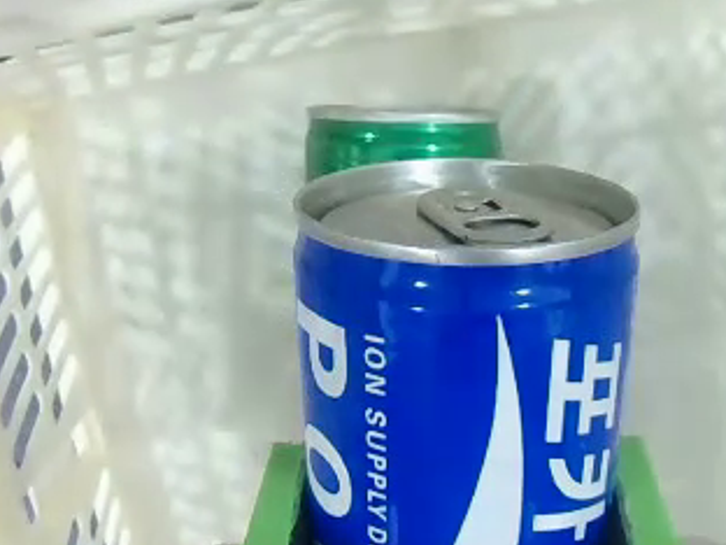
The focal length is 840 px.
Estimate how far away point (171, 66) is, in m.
0.237
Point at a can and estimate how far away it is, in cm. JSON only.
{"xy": [468, 287], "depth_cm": 10.4}
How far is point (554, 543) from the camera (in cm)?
11.5
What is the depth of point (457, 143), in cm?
20.2
